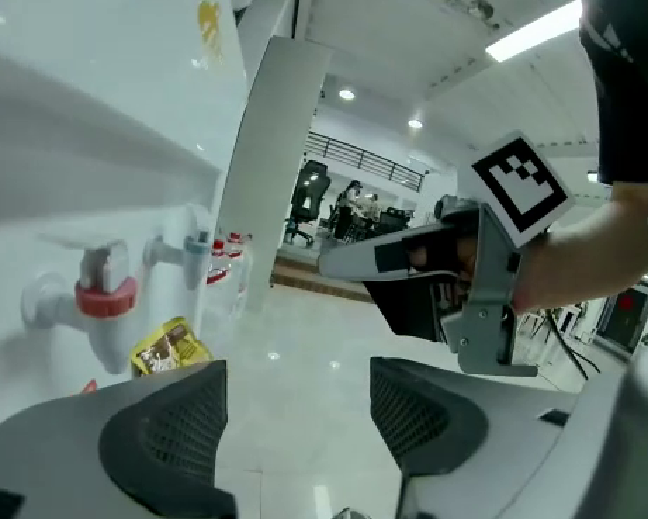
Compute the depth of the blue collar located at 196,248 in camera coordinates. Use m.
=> About 0.16 m.
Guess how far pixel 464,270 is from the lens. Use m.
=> 0.15 m from the camera.
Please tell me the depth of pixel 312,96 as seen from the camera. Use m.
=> 1.18 m or so.
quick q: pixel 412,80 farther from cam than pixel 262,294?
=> Yes
